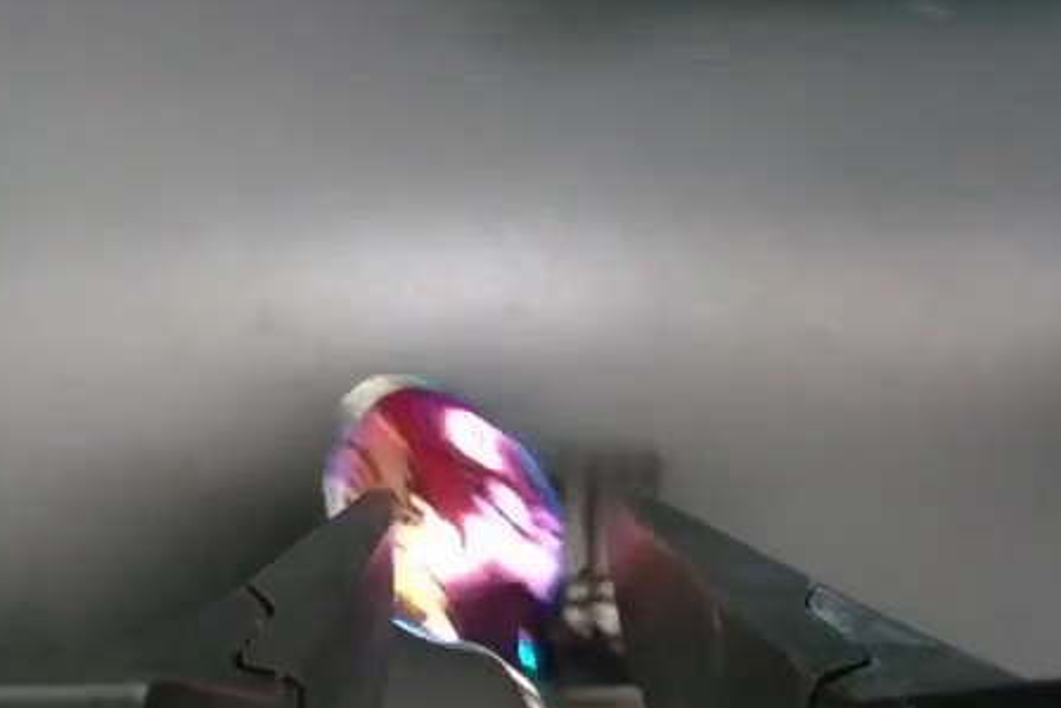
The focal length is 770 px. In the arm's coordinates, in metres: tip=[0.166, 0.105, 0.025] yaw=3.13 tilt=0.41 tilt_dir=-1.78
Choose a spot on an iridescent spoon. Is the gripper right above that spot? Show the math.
Iridescent spoon: pixel (451, 515)
Going straight down, the gripper lands at: (486, 512)
Offset right in the image ≈ -0.006 m
Offset up in the image ≈ -0.001 m
Image right, in the arm's axes = (cos(yaw), sin(yaw)) = (cos(3.13), sin(3.13)) = (-1.000, 0.012)
Image up, in the arm's axes = (-sin(yaw), cos(yaw)) = (-0.012, -1.000)
Move = offset right × image right + offset up × image up = -0.006 × (-1.000, 0.012) + (-0.001) × (-0.012, -1.000) = (0.006, 0.001) m
New position = tip + move = (0.166, 0.105) + (0.006, 0.001) = (0.172, 0.106) m
Length of the move = √(0.006² + 0.001²) = 0.006 m
Lined up (within 0.02 m)? 0.006 < 0.02, so yes
